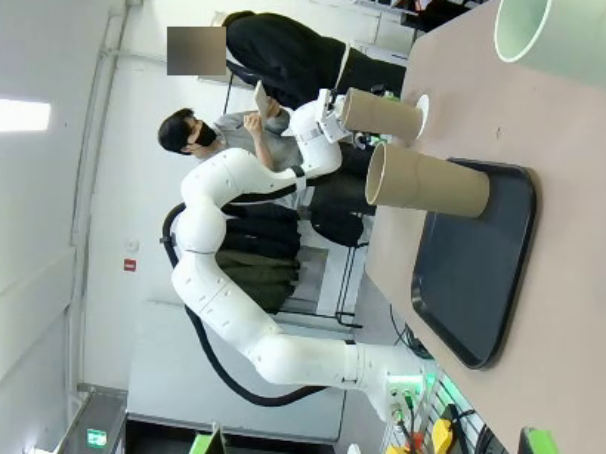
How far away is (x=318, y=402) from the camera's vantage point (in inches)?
189.57

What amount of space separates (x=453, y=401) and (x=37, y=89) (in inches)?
125.70

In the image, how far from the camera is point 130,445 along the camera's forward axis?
487.7 cm

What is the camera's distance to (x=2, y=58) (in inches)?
101.92

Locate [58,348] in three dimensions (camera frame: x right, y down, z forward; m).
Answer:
(-2.106, 0.967, 4.177)

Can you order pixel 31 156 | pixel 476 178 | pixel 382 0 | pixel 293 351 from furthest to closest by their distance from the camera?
pixel 382 0, pixel 31 156, pixel 293 351, pixel 476 178

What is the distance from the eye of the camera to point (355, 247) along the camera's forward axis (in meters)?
4.584

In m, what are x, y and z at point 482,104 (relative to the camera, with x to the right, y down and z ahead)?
(0.272, -0.195, 0.784)

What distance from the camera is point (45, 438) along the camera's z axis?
3.878 meters

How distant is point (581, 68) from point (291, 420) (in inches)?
190.78

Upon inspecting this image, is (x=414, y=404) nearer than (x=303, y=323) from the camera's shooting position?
Yes

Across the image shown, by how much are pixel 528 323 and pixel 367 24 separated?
4.294 m

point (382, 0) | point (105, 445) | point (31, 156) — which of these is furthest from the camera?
point (105, 445)

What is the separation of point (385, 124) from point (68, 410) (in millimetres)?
4487

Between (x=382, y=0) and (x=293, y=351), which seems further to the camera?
(x=382, y=0)

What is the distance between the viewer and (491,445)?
2.605 ft

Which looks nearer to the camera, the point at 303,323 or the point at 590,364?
the point at 590,364

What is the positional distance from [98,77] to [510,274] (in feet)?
14.029

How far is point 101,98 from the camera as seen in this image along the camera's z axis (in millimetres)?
4199

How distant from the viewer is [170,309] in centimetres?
458.3

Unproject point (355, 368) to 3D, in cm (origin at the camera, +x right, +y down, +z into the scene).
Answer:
(11.2, 30.7, 113.2)

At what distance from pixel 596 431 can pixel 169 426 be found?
479.8 cm

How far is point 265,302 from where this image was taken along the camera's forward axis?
4.542 m
